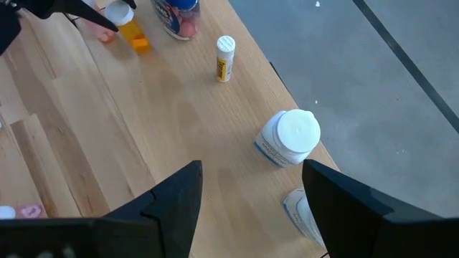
Position of the slim yellow vial w.r.t. the fingertips, camera axes x forward, y left, z up, in inches.
(5.1, 0.8, 3.5)
Please report the offset of the white bottle from the fingertips as a signed x, y, z triple in inches along the camera axes x forward, y left, z up.
(3.4, -1.5, 0.4)
